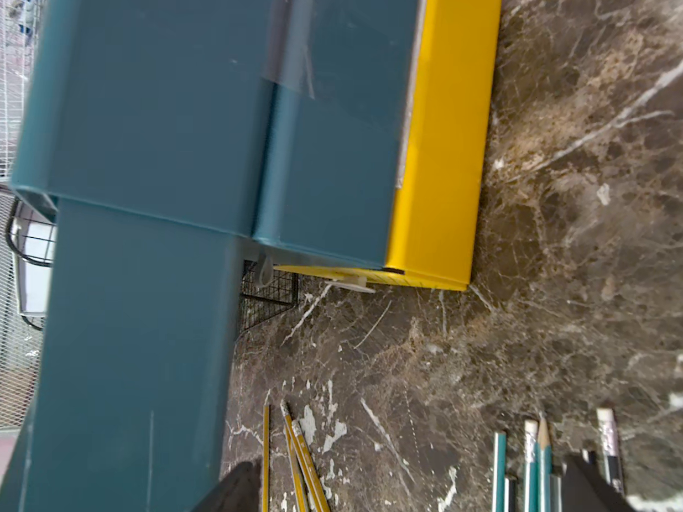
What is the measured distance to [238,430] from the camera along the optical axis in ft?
1.870

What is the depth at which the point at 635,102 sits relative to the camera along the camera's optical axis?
17.6 centimetres

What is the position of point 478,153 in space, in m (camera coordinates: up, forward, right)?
(0.065, 0.246, 0.095)

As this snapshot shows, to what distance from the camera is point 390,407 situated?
30.0cm

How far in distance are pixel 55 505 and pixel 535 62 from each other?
31.3cm

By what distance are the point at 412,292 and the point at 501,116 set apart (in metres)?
0.141

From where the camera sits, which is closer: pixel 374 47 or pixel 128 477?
pixel 128 477

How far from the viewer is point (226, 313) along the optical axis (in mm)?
165

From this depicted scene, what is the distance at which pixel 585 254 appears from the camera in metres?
0.186

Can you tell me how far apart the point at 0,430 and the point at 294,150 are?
68.1cm

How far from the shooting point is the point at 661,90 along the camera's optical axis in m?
0.167

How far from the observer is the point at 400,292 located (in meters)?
0.312

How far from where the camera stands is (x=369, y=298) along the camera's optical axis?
0.350 meters

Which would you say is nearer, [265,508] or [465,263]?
[465,263]

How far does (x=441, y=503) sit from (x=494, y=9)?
1.063ft

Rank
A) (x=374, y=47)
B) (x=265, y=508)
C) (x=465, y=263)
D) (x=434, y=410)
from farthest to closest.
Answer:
(x=265, y=508) > (x=434, y=410) > (x=465, y=263) > (x=374, y=47)

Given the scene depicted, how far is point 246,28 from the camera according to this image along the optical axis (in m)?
0.166

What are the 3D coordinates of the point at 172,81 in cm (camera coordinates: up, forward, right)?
(5.9, 15.1, -6.0)

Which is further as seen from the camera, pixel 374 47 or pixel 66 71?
pixel 374 47

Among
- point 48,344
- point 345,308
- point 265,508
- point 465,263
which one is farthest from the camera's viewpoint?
point 265,508

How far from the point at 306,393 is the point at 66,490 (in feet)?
0.971

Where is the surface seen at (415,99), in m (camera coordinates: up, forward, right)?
(0.085, 0.215, 0.045)

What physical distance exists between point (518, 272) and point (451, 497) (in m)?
0.147
